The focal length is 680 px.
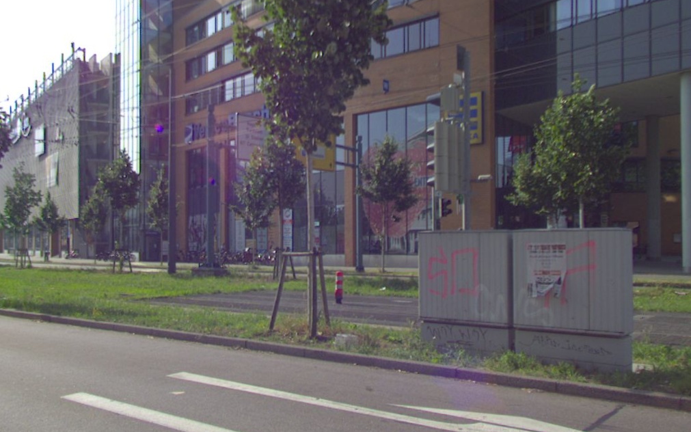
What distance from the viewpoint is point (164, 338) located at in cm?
981

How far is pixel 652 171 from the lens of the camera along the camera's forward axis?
4800cm

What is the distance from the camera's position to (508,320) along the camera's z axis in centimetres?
791

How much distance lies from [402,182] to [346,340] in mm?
29145

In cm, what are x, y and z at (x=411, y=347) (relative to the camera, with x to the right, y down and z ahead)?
(86, 172, 929)

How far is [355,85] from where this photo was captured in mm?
10219

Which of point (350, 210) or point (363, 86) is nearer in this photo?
point (363, 86)

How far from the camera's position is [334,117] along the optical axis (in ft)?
33.5

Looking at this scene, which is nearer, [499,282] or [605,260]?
[605,260]

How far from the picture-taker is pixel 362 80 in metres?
10.2

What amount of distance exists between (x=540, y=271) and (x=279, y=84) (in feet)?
13.6

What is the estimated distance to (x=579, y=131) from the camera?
21.2 meters

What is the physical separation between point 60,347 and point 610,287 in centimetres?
710

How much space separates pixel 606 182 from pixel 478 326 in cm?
1437

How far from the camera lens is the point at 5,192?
133 ft

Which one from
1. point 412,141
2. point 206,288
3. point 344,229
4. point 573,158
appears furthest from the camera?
point 344,229

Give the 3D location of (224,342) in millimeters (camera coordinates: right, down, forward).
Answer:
(-1636, 1645, 9015)

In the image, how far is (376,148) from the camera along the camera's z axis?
37.5m

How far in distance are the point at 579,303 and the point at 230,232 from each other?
171 feet

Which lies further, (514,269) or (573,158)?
(573,158)

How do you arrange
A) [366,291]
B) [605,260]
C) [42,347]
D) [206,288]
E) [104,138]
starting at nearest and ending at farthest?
[605,260] → [42,347] → [366,291] → [206,288] → [104,138]

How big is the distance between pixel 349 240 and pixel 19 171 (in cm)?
2216

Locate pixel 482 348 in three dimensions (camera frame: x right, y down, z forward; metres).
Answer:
(1.57, 1.50, 8.13)
